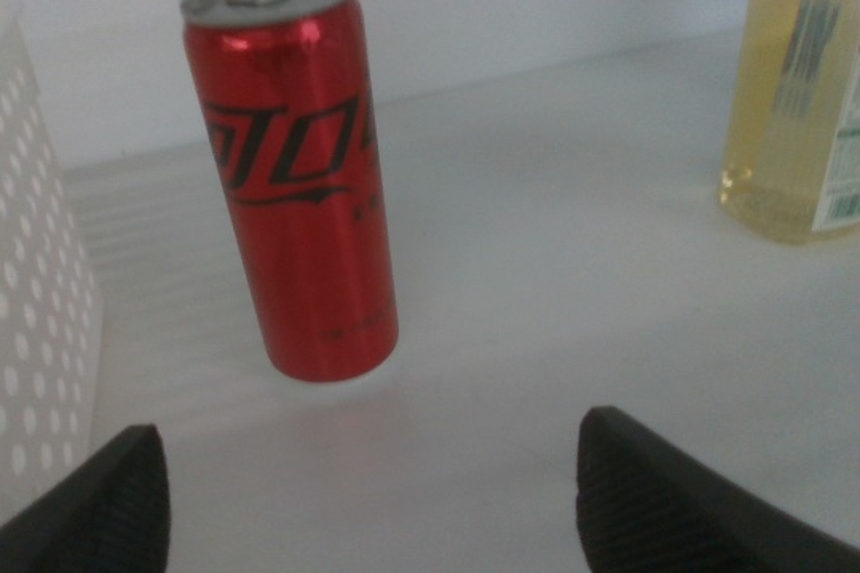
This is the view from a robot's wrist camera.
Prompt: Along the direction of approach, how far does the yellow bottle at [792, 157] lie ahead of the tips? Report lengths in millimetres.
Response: 206

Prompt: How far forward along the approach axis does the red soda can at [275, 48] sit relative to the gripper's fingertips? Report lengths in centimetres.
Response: 10.4

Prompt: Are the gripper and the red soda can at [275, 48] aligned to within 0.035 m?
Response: nope

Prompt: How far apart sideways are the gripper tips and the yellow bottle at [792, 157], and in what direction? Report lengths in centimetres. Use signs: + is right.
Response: 18.3

